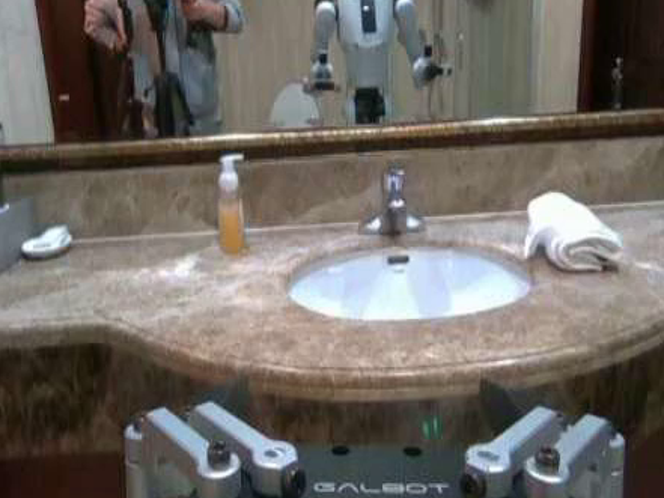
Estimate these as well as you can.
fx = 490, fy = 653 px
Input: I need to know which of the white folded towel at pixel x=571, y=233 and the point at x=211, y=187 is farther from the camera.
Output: point at x=211, y=187
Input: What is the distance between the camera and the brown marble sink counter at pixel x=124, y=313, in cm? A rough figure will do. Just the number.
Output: 81
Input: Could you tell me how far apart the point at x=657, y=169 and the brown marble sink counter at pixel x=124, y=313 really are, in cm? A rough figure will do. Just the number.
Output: 118
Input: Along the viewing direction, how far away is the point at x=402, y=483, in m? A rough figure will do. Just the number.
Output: 0.13
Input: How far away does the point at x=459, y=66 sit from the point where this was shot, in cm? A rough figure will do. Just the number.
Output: 294
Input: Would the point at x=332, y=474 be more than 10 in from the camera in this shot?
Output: no
